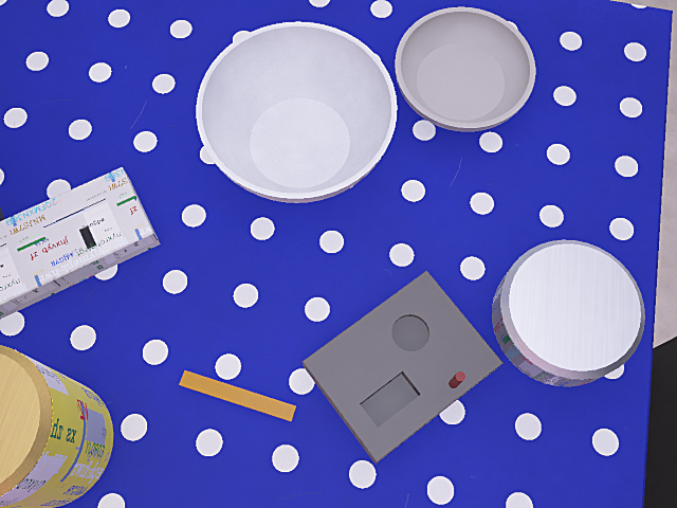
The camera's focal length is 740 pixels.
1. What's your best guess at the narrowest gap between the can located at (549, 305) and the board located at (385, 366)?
about 0.8 cm
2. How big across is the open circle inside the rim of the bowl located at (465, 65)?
about 8.7 cm
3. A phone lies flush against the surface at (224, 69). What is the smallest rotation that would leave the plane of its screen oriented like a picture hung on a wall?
about 14 deg
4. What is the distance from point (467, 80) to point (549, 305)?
about 17.6 cm
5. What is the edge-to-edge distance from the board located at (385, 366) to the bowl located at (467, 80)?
about 9.8 cm
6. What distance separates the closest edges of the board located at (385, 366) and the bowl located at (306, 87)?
about 6.9 cm
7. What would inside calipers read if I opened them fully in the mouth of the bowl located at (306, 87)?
about 11.6 cm
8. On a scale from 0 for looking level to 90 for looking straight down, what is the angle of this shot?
about 71 deg
